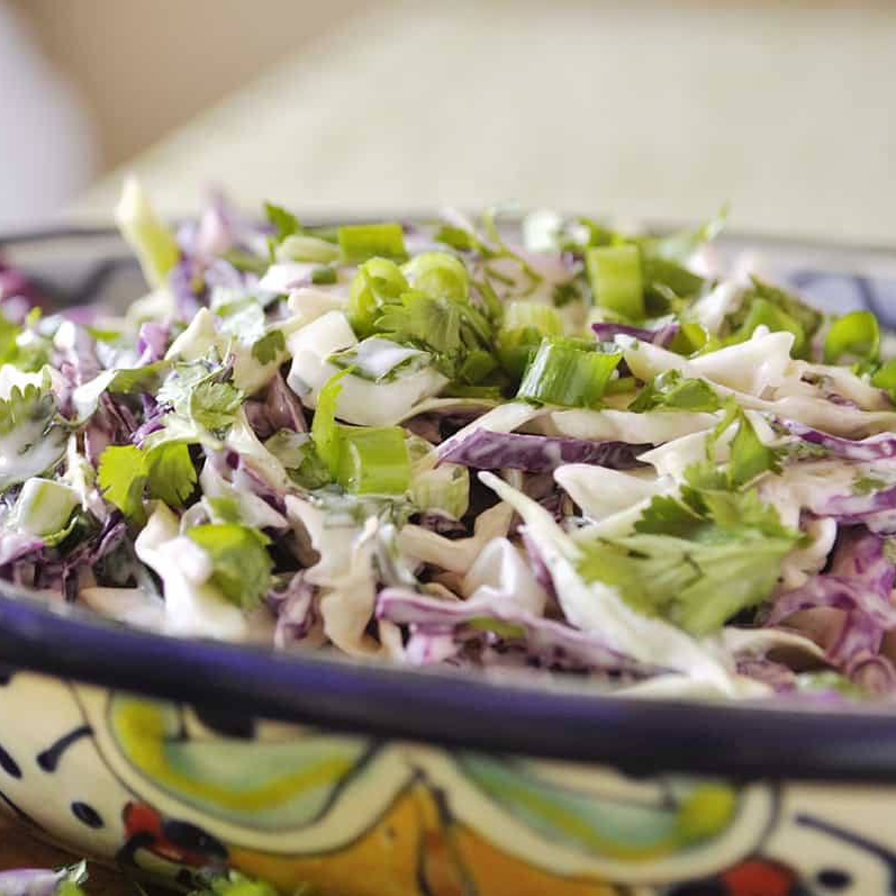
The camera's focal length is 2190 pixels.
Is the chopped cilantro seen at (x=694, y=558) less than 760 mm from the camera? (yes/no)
yes

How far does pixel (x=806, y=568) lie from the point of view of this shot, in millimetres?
350 mm

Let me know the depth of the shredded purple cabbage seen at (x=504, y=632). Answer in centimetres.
33.3 cm

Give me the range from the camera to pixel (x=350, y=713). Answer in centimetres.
29.3 cm

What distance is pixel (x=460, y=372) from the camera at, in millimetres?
391 mm

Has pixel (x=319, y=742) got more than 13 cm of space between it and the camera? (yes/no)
yes

